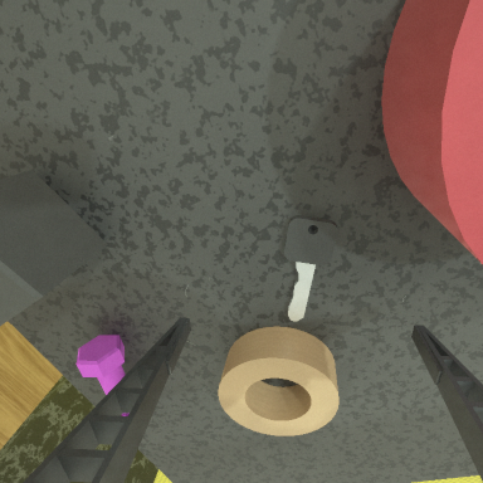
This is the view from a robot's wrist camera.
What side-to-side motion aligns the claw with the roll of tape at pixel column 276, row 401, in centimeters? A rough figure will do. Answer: left 1 cm
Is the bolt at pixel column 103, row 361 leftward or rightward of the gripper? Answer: left
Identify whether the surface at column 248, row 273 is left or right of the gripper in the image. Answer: left
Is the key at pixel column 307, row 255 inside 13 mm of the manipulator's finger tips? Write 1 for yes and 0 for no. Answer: 0
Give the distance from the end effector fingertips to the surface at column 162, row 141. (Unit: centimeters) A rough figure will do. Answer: 9 cm
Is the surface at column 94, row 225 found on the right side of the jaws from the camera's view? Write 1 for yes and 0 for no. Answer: 0
